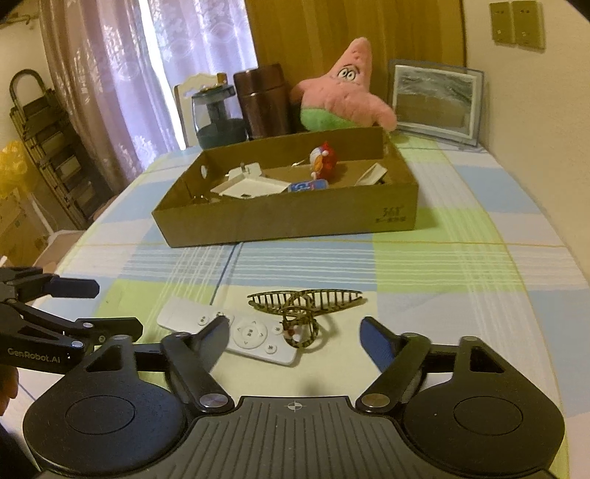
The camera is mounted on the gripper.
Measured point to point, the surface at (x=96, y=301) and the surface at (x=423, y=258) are 17 in apart.
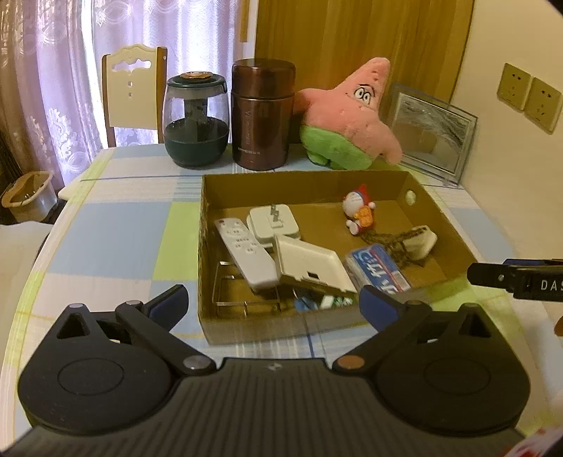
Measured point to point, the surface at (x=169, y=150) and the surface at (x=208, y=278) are 11 in apart.
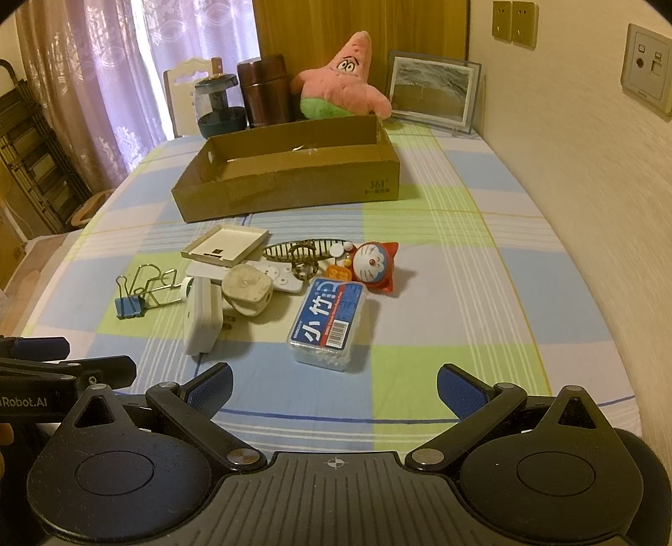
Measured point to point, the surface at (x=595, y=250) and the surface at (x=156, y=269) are 23 in apart.
